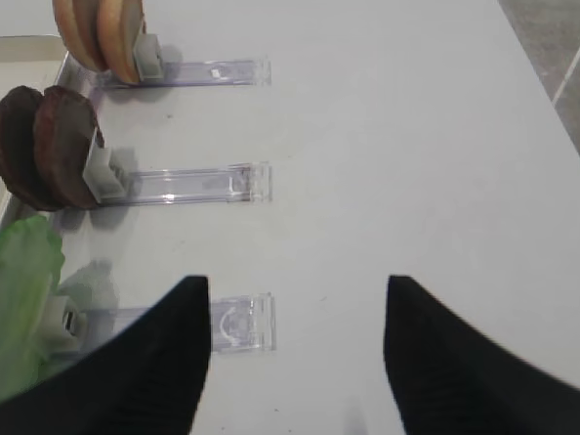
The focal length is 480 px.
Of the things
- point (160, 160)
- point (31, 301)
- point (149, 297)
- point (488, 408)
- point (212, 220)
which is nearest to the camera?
point (488, 408)

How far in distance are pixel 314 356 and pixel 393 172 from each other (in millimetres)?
174

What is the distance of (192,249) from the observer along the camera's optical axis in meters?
0.37

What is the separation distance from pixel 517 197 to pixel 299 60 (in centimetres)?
25.8

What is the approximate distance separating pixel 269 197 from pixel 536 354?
0.22 meters

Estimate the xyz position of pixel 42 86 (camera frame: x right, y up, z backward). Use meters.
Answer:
(-0.244, 0.129, -0.476)

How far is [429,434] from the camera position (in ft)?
0.29

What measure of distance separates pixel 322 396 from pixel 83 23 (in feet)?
1.14

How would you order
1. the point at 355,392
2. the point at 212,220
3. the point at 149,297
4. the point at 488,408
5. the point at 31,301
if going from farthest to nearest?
the point at 212,220, the point at 149,297, the point at 355,392, the point at 31,301, the point at 488,408

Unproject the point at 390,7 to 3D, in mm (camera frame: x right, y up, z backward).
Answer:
(118, 247, -558)

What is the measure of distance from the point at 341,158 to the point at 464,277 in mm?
144

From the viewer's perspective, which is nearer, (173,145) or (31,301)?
(31,301)

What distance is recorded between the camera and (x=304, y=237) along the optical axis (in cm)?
37.2

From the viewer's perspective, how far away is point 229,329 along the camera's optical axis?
329 mm

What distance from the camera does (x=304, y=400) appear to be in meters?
0.30

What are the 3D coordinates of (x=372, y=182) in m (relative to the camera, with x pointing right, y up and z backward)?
(0.070, 0.030, -0.402)

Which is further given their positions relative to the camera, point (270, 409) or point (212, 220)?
point (212, 220)

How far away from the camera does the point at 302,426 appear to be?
29.3cm

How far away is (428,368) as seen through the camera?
0.294 feet

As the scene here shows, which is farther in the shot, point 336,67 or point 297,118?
point 336,67

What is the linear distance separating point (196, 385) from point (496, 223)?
324mm

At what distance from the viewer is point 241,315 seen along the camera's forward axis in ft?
1.10

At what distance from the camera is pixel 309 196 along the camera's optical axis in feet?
1.29
